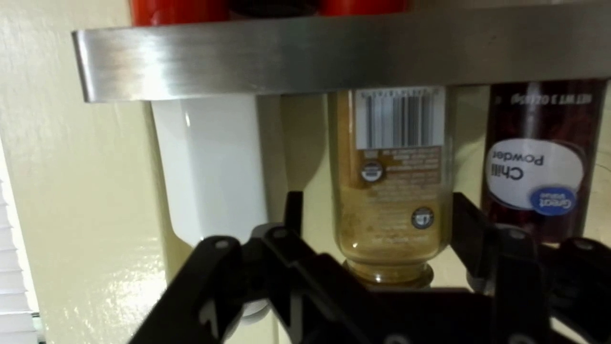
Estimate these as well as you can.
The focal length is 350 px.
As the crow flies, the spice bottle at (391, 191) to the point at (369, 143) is 2.2 cm.
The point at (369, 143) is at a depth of 13.8 cm.
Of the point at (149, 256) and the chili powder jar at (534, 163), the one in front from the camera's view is the chili powder jar at (534, 163).
